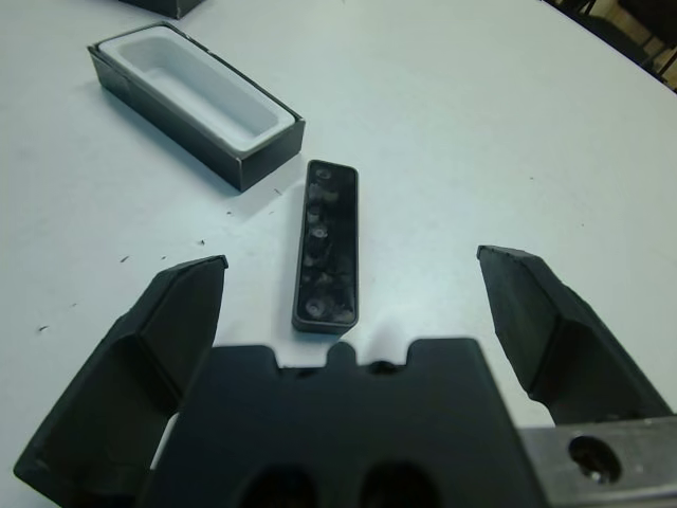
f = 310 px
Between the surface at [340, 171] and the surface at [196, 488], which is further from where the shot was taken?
the surface at [340, 171]

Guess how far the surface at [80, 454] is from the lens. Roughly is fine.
6 cm

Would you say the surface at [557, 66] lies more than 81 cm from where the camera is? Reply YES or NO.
NO

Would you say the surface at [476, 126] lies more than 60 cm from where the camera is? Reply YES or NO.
NO

